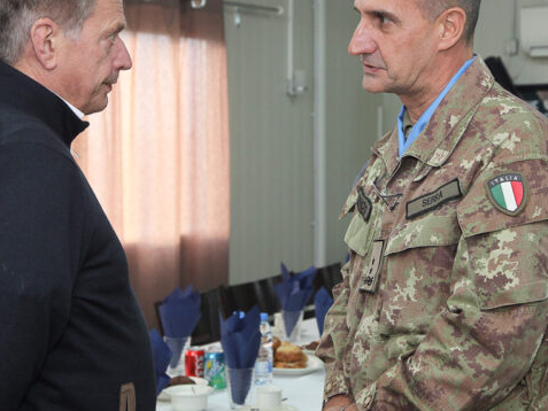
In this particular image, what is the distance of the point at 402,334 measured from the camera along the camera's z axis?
1.77m

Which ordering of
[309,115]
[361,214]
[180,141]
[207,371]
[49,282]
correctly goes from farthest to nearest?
[309,115]
[180,141]
[207,371]
[361,214]
[49,282]

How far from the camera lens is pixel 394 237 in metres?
1.79

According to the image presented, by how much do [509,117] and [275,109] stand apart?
4986 mm

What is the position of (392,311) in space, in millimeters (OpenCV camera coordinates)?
(217, 195, 1772)

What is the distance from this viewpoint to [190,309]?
322 centimetres

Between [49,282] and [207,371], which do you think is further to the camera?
[207,371]

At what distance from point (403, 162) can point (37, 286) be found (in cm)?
85

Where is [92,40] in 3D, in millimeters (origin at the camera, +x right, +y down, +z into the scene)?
(-271, -246, 1463)

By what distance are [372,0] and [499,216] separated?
0.52 metres

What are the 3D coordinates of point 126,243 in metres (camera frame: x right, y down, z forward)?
(-0.82, 0.21, 5.46)

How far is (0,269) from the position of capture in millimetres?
1263

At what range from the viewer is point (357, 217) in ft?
6.68

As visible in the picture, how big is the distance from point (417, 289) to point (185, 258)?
4.21m

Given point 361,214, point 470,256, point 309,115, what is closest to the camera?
point 470,256

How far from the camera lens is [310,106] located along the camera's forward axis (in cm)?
702

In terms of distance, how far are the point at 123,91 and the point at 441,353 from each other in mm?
4034

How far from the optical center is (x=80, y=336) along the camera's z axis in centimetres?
139

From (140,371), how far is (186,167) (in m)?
4.37

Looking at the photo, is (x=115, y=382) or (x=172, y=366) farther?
(x=172, y=366)

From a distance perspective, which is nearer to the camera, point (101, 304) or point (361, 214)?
point (101, 304)

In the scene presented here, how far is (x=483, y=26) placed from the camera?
730cm

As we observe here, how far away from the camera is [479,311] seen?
5.34 feet
